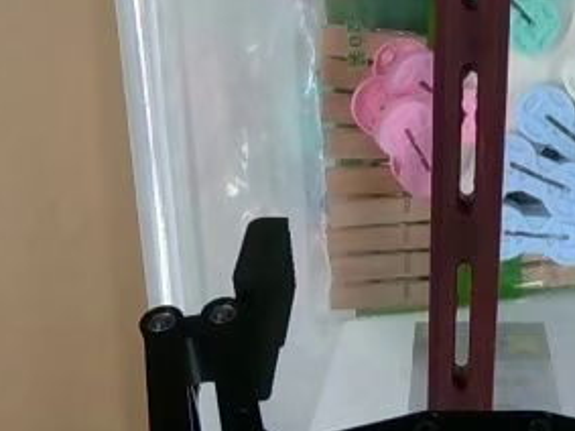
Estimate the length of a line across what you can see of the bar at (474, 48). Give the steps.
Actual span ≈ 1.8 cm
Edges: (431, 48), (506, 49)
Apparent span = sqrt((506 - 431)^2 + (49 - 48)^2) = 75 px
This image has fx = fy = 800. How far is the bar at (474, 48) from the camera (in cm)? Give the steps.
Distance = focal length * actual span / apparent span = 800 * 1.8 / 75 = 19.2 cm
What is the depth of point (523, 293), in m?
0.386
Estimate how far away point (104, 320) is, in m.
0.470
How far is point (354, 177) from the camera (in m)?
0.361
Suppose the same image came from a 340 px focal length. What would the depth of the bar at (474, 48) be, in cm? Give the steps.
Distance = focal length * actual span / apparent span = 340 * 1.8 / 75 = 8.2 cm
